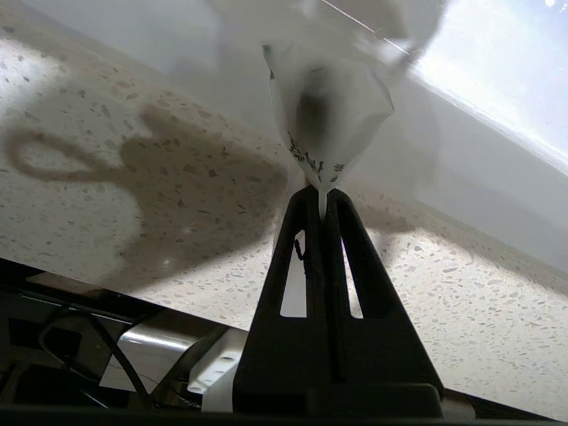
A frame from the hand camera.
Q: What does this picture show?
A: A black robot gripper holds a small translucent bag with something dark inside, above a pale speckled surface beside a glossy white one.
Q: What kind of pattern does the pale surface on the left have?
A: Small brown and grey speckles
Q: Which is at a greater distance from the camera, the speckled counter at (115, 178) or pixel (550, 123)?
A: Pixel (550, 123).
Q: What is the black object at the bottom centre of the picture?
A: A gripper
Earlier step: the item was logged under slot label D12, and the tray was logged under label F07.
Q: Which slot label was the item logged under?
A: D12
